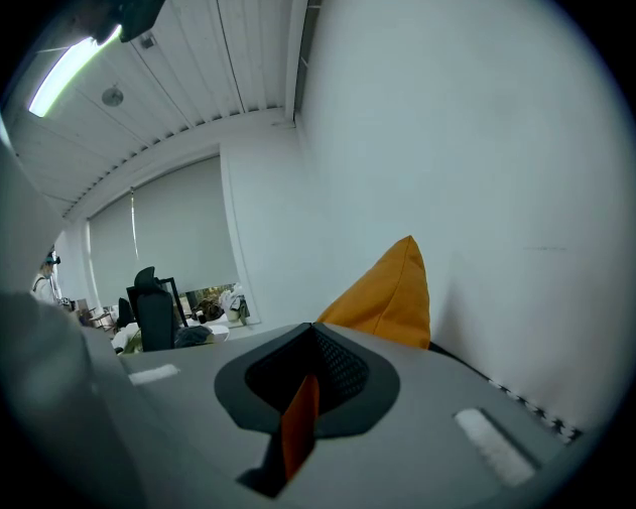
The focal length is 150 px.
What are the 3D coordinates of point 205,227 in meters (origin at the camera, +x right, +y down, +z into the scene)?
(-1.469, -0.349, 1.682)

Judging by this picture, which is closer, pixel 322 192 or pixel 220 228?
pixel 322 192

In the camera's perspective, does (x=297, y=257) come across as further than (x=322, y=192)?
Yes

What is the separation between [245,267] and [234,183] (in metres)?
1.010

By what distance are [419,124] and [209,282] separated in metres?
2.398

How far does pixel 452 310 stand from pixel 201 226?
2.399 meters

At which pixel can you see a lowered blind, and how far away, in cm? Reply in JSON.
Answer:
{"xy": [180, 229], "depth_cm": 162.4}

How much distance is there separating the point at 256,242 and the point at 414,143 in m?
1.657

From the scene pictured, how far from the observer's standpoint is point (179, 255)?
64.96 inches

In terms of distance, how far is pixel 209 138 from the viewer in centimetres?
144.3

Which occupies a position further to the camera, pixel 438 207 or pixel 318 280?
pixel 318 280

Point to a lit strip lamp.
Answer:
(67,61)

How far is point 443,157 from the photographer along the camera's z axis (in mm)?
282

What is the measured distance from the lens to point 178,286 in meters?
1.681

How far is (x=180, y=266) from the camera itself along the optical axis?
1.665 metres

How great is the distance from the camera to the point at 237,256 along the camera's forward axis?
162.9cm

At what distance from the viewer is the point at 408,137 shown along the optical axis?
1.186ft

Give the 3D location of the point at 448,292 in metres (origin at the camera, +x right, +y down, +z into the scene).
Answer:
(0.388, 0.116, 0.366)

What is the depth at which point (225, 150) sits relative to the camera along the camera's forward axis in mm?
1506
